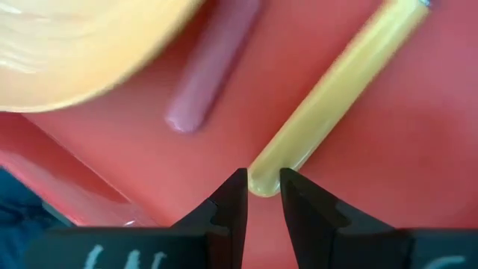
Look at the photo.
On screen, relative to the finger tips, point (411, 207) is lower.
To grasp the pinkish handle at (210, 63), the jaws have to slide left.
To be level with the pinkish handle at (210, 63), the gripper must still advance 1.2 centimetres.
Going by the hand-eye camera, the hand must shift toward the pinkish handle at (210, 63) up.
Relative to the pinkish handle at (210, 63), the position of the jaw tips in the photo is lower.
